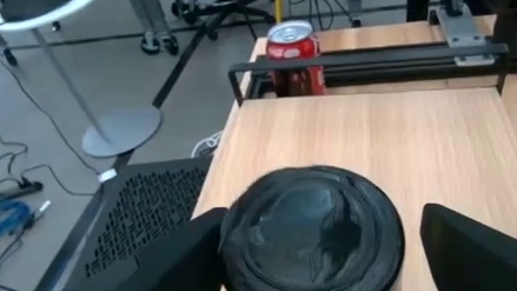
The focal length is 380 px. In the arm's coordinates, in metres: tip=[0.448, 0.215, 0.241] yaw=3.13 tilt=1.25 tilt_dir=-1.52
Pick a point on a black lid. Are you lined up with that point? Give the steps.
Black lid: pixel (312, 245)
Where the gripper would land if lowered straight down: (331, 223)
Gap right in the picture ~ -0.003 m
Gap up in the picture ~ -0.021 m
Picture right, in the arm's axes = (cos(yaw), sin(yaw)) = (cos(3.13), sin(3.13)) = (-1.000, 0.012)
Picture up, in the arm's axes = (-sin(yaw), cos(yaw)) = (-0.012, -1.000)
Move = gap right * picture right + gap up * picture up = -0.003 * (-1.000, 0.012) + (-0.021) * (-0.012, -1.000) = (0.003, 0.021) m
Target = tip + move = (0.448, 0.215) + (0.003, 0.021) = (0.451, 0.236) m
Length of the move = sqrt(0.003**2 + 0.021**2) = 0.021 m
Lined up (within 0.02 m)? 0.021 >= 0.02, so no
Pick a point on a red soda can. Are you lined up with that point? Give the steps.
Red soda can: pixel (291, 39)
Where the gripper would land if lowered straight down: (331, 223)
Gap right in the picture ~ -0.033 m
Gap up in the picture ~ 0.359 m
Picture right, in the arm's axes = (cos(yaw), sin(yaw)) = (cos(3.13), sin(3.13)) = (-1.000, 0.012)
Picture up, in the arm's axes = (-sin(yaw), cos(yaw)) = (-0.012, -1.000)
Move = gap right * picture right + gap up * picture up = -0.033 * (-1.000, 0.012) + 0.359 * (-0.012, -1.000) = (0.029, -0.359) m
Target = tip + move = (0.448, 0.215) + (0.029, -0.359) = (0.477, -0.144) m
Length of the move = sqrt(0.029**2 + (-0.359)**2) = 0.360 m
Lined up (within 0.02 m)? 0.360 >= 0.02, so no
